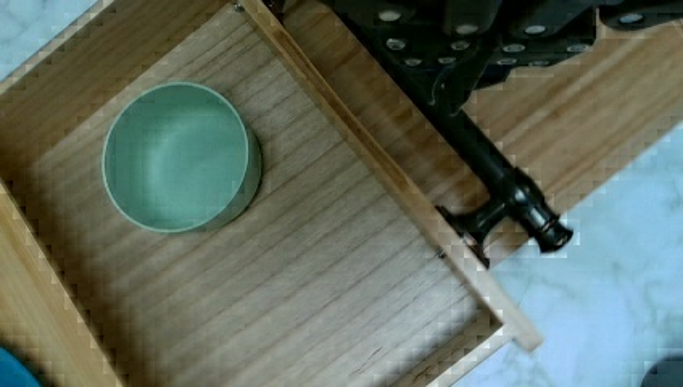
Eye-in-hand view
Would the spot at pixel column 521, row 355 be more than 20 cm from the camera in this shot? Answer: Yes.
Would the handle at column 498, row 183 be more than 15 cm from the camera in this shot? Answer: Yes.
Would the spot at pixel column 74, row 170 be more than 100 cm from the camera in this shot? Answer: No.
